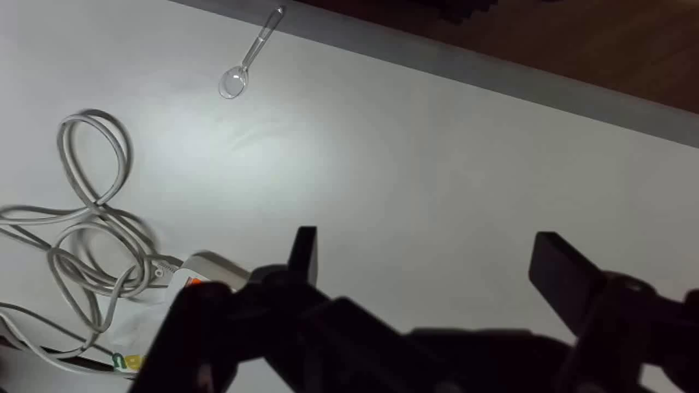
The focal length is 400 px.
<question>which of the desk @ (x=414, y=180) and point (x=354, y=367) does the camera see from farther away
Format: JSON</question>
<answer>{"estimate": "desk @ (x=414, y=180)"}</answer>
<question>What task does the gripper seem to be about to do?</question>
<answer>picking up a clear spoon</answer>
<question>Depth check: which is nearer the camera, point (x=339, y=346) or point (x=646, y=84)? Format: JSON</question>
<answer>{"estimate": "point (x=339, y=346)"}</answer>
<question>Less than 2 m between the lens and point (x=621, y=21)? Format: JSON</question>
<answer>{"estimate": true}</answer>
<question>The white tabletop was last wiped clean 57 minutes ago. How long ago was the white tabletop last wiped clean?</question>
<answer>57 minutes ago</answer>
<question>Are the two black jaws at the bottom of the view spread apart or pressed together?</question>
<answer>The jaws are spread apart.</answer>
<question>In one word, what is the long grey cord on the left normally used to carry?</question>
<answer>electricity</answer>
